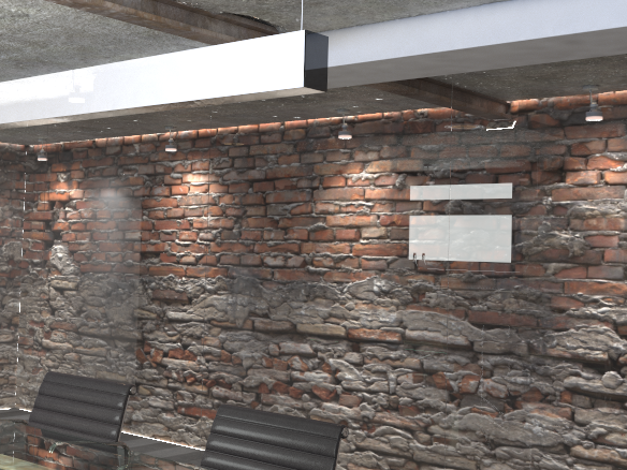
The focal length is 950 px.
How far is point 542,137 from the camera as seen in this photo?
4.00 metres

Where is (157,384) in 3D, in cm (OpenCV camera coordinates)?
(-88, 84, 535)

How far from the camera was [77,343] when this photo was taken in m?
5.80

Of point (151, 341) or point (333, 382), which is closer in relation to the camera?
point (333, 382)

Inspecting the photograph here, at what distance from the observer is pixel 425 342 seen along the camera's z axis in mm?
4300

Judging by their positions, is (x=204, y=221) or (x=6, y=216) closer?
(x=204, y=221)

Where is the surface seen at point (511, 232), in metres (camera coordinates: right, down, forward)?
(0.83, -0.01, 4.07)

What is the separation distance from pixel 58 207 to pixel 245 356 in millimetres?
1818

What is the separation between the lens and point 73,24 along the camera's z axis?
350 centimetres

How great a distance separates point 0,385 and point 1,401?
4.2 inches

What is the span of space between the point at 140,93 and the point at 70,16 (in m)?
1.44

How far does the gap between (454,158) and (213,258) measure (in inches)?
60.1

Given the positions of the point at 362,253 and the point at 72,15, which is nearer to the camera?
the point at 72,15

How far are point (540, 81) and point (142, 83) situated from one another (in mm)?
2327

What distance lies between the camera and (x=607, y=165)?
12.6ft

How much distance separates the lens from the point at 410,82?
14.4 ft

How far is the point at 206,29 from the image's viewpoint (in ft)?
10.7

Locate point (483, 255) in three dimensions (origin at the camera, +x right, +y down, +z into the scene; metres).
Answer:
(0.72, 0.09, 4.14)

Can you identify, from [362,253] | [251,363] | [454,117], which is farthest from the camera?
[251,363]

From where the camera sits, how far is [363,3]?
10.4 feet

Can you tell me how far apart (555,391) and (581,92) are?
47.4 inches

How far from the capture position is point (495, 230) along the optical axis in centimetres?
411

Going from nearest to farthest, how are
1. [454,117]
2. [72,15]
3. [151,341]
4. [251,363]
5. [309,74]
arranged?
[309,74] → [72,15] → [454,117] → [251,363] → [151,341]
